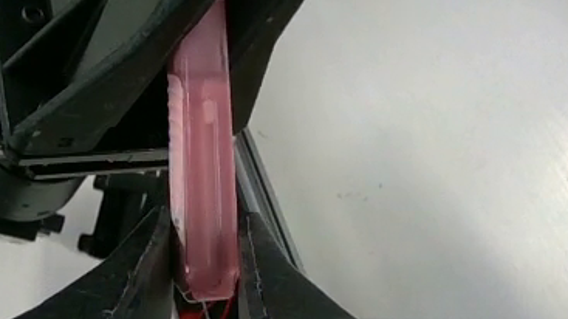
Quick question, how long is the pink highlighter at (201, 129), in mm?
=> 58
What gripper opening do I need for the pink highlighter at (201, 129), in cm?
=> 1.4
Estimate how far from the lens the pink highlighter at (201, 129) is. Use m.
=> 0.133
